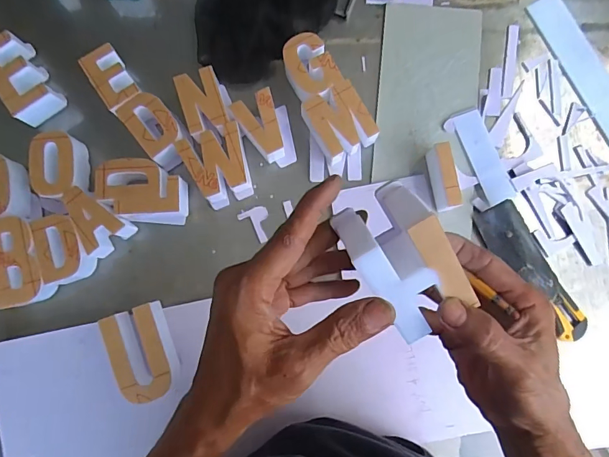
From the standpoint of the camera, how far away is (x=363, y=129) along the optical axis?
0.537 metres

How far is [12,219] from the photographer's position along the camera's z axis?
1.716 ft

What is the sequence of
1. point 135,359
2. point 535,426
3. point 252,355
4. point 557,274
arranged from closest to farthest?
point 252,355 → point 535,426 → point 135,359 → point 557,274

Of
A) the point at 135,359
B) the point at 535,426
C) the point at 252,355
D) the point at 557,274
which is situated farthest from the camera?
the point at 557,274

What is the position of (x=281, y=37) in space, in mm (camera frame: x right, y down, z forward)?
(-32, -263, 574)

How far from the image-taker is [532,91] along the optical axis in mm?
582

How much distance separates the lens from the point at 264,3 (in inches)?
22.59

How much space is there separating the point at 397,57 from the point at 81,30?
1.565 feet

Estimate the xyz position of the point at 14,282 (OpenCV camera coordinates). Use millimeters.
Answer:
(-357, 67, 513)

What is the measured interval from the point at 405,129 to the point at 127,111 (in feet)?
1.219

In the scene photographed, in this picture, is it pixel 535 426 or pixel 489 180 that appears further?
pixel 489 180

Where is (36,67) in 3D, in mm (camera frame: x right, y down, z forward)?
(-378, -227, 587)

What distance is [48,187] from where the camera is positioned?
532mm

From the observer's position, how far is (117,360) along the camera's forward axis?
49.5 cm

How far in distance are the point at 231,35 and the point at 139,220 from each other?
284 millimetres

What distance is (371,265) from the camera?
242 millimetres

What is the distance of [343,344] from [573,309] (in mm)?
440

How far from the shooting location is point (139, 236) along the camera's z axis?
570mm

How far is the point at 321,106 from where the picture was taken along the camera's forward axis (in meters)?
0.541

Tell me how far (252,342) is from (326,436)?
162 millimetres

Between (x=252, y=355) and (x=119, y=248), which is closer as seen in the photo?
(x=252, y=355)

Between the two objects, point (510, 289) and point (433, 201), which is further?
point (433, 201)

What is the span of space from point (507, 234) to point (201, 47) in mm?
485
